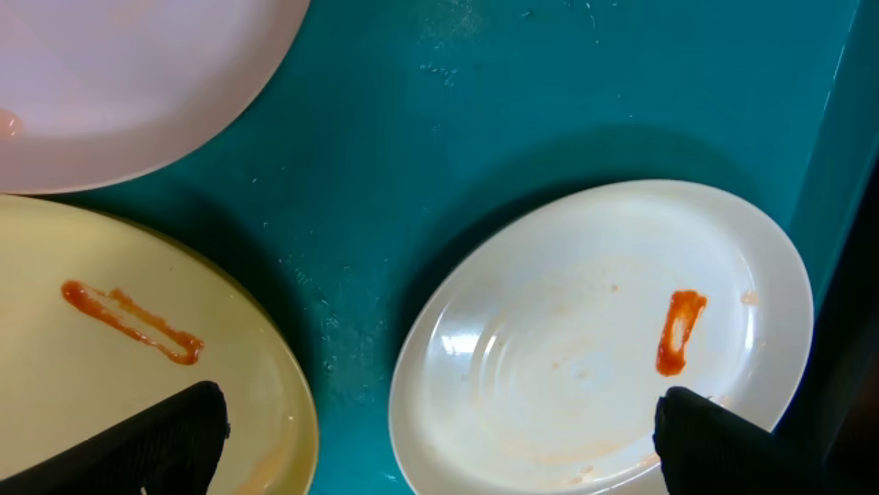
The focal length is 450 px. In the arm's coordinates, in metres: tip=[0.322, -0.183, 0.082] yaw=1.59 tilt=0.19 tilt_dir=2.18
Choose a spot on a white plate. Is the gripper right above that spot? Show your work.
White plate: at (529, 387)
Where the gripper would land: (405, 259)
Gap right in the picture ≈ 0.055 m
Gap up in the picture ≈ -0.063 m
Picture right, in the arm's axes = (cos(yaw), sin(yaw)) = (cos(1.59), sin(1.59)) = (-0.019, 1.000)
Picture up, in the arm's axes = (-sin(yaw), cos(yaw)) = (-1.000, -0.019)
Move = gap right × picture right + gap up × picture up = 0.055 × (-0.019, 1.000) + (-0.063) × (-1.000, -0.019) = (0.062, 0.056) m
Goal = tip + move = (0.322, -0.183) + (0.062, 0.056) = (0.384, -0.127) m
Distance to move = √(0.062² + 0.056²) = 0.084 m
Lined up (within 0.02 m)? 0.084 ≥ 0.02, so no
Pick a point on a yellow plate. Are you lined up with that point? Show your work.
Yellow plate: at (84, 377)
Where the gripper would land: (405, 259)
Gap right in the picture ≈ -0.125 m
Gap up in the picture ≈ -0.043 m
Picture right, in the arm's axes = (cos(yaw), sin(yaw)) = (cos(1.59), sin(1.59)) = (-0.019, 1.000)
Picture up, in the arm's axes = (-sin(yaw), cos(yaw)) = (-1.000, -0.019)
Move = gap right × picture right + gap up × picture up = -0.125 × (-0.019, 1.000) + (-0.043) × (-1.000, -0.019) = (0.045, -0.124) m
Goal = tip + move = (0.322, -0.183) + (0.045, -0.124) = (0.367, -0.307) m
Distance to move = √(0.045² + (-0.124)²) = 0.132 m
Lined up (within 0.02 m)? 0.132 ≥ 0.02, so no
